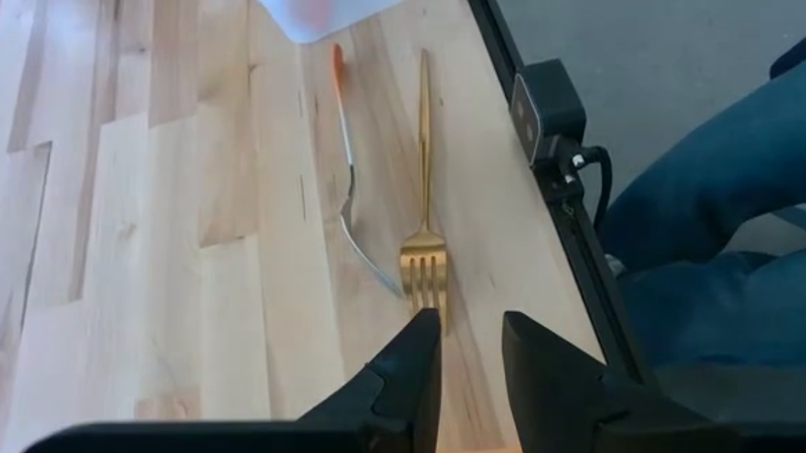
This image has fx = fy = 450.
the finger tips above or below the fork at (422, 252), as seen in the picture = below
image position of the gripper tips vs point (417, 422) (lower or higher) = higher
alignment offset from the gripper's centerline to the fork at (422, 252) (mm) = 16 left, 35 down
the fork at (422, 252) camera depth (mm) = 261
